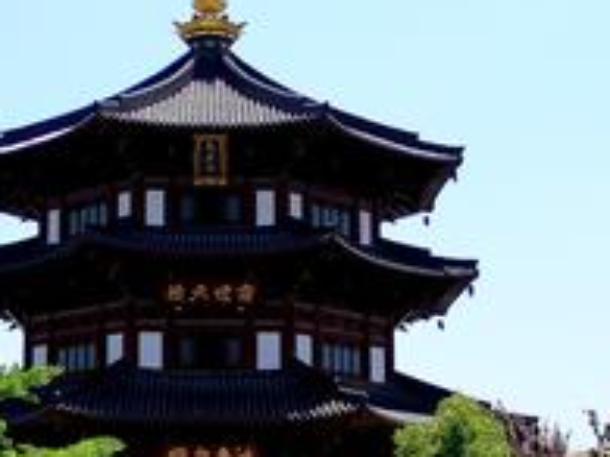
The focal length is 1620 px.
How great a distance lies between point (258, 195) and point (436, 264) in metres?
6.62

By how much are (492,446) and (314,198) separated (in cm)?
2525

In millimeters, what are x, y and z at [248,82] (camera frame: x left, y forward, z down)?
(2040, 58109, -5165)

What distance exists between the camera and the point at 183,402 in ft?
161

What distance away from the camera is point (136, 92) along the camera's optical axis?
57.3 meters

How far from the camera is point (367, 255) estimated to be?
5205cm

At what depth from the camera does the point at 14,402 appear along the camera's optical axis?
5026cm

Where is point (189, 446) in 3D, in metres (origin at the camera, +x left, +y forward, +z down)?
(3.54, 49.05, 6.65)

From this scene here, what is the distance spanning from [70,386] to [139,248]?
16.8 feet

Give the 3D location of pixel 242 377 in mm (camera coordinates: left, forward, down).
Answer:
(1989, 50997, 4704)

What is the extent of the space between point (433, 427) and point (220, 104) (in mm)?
25611

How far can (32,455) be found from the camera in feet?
131

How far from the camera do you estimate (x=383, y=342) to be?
55.8 m

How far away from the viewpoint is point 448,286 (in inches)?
2195

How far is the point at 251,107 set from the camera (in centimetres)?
5475

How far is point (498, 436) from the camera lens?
31.0 meters
